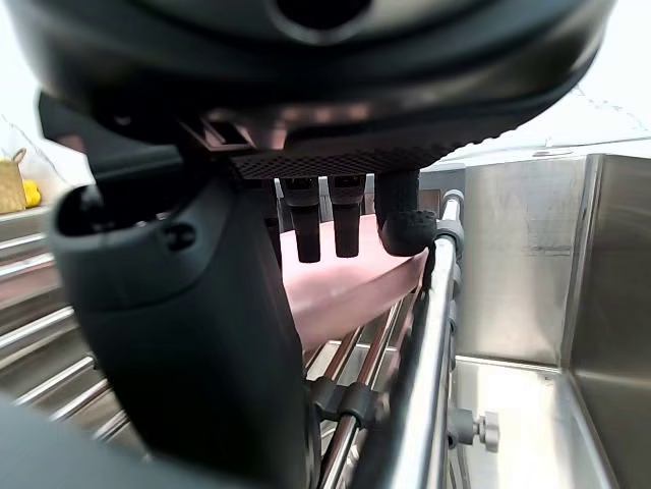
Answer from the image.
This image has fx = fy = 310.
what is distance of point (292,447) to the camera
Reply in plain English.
The z-distance from the camera to point (292,447) is 0.067m.

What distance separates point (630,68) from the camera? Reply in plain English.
The camera is separated from point (630,68) by 0.316m.

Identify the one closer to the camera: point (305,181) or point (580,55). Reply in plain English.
When point (305,181) and point (580,55) are compared by distance to the camera, the closer is point (580,55).

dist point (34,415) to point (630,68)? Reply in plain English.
Measured point to point, point (34,415) and point (630,68) are 0.503m apart.

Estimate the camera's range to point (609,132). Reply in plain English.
The distance from the camera to point (609,132) is 0.340m.

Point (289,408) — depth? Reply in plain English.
Seen from the camera, point (289,408) lies at a depth of 0.066m.

